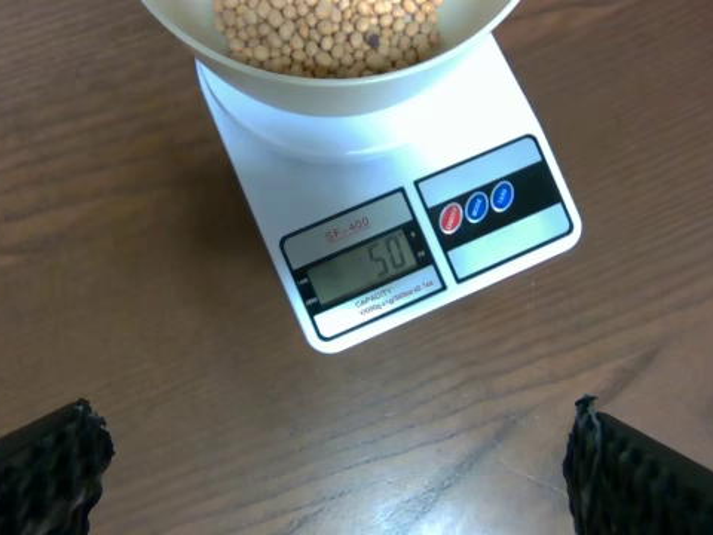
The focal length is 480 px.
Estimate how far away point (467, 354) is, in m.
0.252
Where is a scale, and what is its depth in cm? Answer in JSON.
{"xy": [385, 240], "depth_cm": 24.1}
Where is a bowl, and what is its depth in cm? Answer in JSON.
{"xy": [330, 67], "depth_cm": 22.2}
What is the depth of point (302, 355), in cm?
25.1
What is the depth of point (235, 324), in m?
0.252
